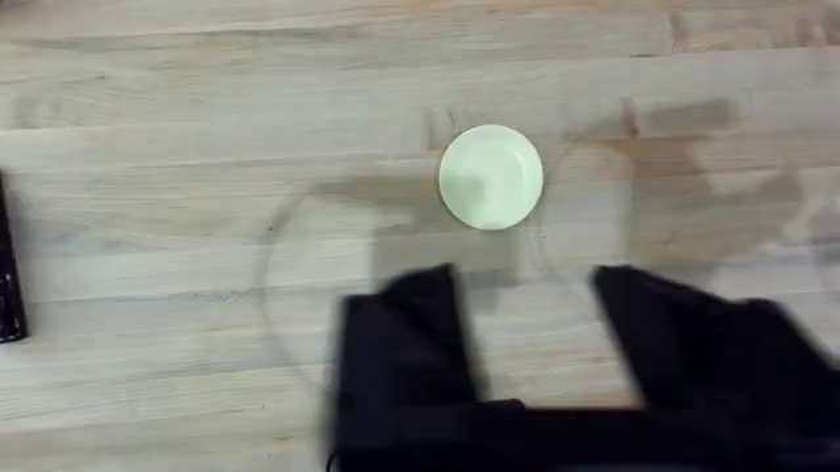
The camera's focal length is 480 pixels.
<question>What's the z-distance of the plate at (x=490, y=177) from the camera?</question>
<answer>About 52.8 centimeters</answer>
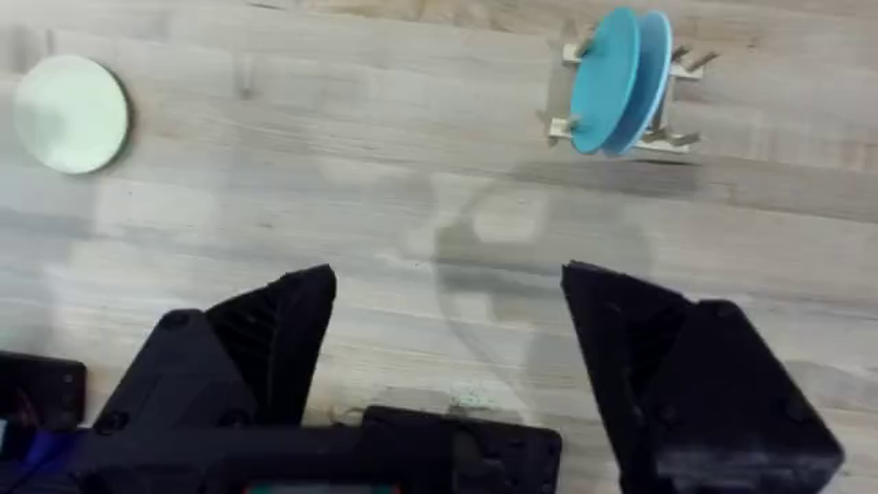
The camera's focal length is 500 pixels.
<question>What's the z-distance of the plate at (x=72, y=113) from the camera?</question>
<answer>About 49.9 centimeters</answer>
